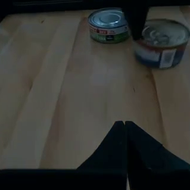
Camera distance of the green-labelled tin @ (109, 25)? Tell me briefly.
Answer: Around 34.8 centimeters.
quick q: pixel (183, 9) under 100 centimeters from the cam? (Y/N)
Answer: Y.
What's the depth to pixel (6, 57)? Tell me briefly.
Answer: Roughly 36.4 centimeters.
From where this photo was taken, how far away is pixel (58, 133)? Tell me briefly.
Answer: Estimated at 23.3 centimeters.
Of the two, pixel (73, 102) and pixel (9, 141), which one is farther back? Tell me briefly.
Answer: That's pixel (73, 102).
From this vantage point, how far off is pixel (155, 116)? Tell me briefly.
Answer: The depth is 23.5 centimeters.
